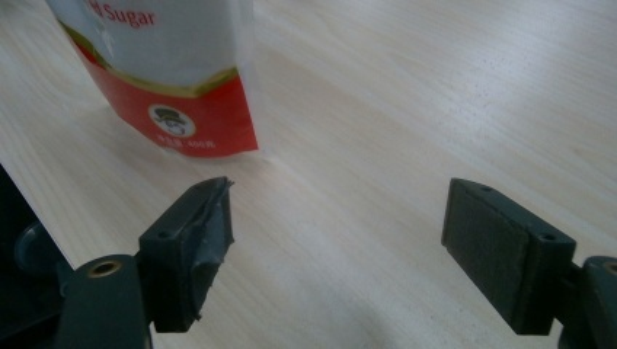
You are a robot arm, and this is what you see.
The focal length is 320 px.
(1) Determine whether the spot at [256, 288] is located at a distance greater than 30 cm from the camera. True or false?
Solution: false
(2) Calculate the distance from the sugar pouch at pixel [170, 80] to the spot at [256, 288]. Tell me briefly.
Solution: Straight line: 10.1 cm.
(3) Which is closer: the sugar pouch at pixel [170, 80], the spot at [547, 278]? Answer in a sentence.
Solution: Pretty sure it's the spot at [547, 278].
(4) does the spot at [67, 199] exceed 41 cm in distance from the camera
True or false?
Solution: false
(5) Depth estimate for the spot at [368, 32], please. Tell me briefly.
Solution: 27.9 cm.
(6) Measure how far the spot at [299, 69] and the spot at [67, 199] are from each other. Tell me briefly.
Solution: Just about 17.3 cm.
